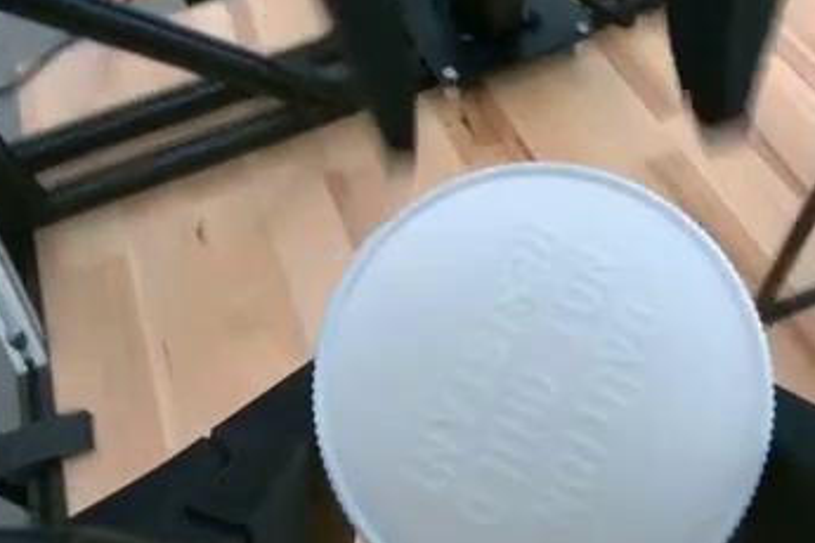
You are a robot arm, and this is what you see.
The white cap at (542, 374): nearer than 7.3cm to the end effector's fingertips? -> yes
